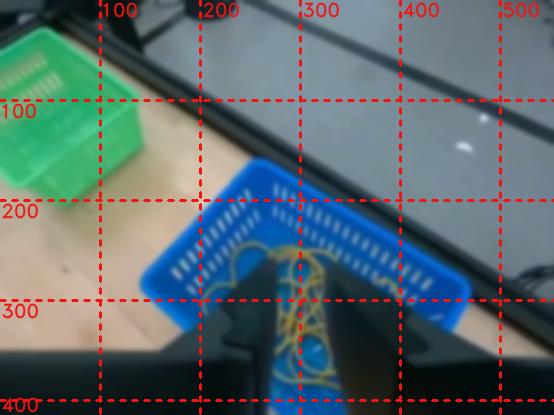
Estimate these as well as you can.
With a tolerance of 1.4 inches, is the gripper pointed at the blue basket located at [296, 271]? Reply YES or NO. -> NO
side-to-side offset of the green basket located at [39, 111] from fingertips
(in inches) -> Probably 9.3 inches left.
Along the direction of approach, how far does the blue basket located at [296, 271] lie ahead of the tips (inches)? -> 5.4 inches more.
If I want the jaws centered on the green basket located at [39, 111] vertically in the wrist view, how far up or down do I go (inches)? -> You need 0.7 inches up.
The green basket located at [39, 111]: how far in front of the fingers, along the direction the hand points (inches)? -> 11.0 inches or so.
